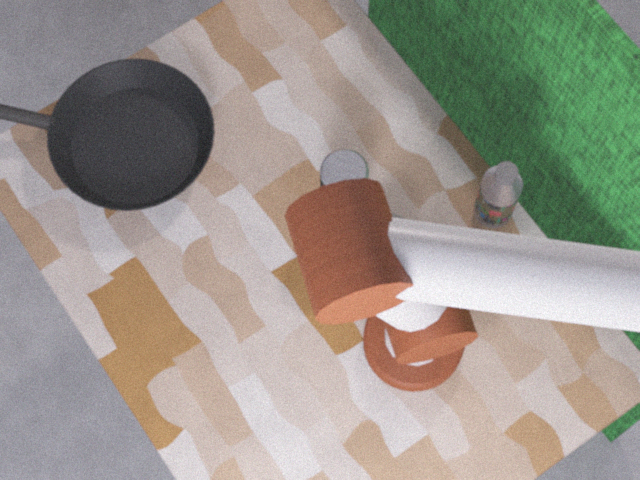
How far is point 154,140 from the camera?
176.6cm

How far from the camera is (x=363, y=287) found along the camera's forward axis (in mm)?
1158

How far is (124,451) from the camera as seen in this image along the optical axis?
242.7cm

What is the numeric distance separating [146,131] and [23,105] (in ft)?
3.330

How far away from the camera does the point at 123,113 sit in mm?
1781

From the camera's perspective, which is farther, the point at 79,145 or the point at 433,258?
the point at 79,145

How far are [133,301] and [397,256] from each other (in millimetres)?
606

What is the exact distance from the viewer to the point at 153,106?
178.5cm

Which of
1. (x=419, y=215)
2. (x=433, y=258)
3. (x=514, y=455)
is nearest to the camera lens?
(x=433, y=258)

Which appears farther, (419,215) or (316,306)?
(419,215)

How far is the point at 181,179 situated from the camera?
174.5cm

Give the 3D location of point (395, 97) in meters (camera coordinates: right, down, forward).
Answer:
(0.112, -0.212, 1.794)

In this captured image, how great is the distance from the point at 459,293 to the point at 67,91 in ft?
2.599

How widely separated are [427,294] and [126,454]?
1.371 m

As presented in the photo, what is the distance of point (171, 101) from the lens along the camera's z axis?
178.7 centimetres

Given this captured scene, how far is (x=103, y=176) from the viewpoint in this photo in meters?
1.747

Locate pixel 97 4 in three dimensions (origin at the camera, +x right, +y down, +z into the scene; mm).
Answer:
(-512, -542, 2778)
